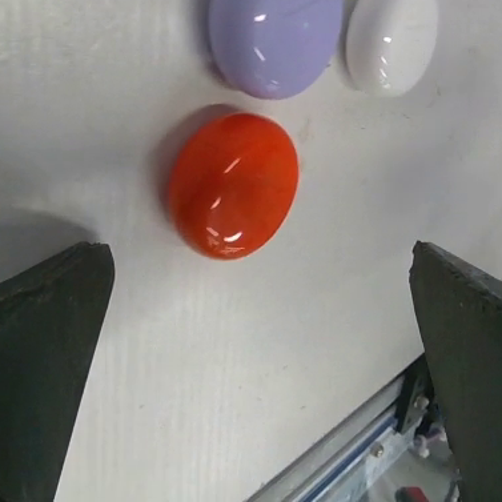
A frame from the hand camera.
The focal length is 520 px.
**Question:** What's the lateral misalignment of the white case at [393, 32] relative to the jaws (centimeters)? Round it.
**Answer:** Relative to the jaws, the side-to-side position of the white case at [393, 32] is 5 cm right.

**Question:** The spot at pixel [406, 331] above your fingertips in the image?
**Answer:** No.

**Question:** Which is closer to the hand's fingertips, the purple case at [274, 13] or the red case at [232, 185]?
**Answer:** Of the red case at [232, 185] and the purple case at [274, 13], the fingertips are closer to the red case.

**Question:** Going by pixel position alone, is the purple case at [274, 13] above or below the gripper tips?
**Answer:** The purple case at [274, 13] appears above the gripper tips in the photo.

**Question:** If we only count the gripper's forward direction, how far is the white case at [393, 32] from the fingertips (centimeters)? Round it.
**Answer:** The axial distance from the jaws to the white case at [393, 32] is 9 cm.

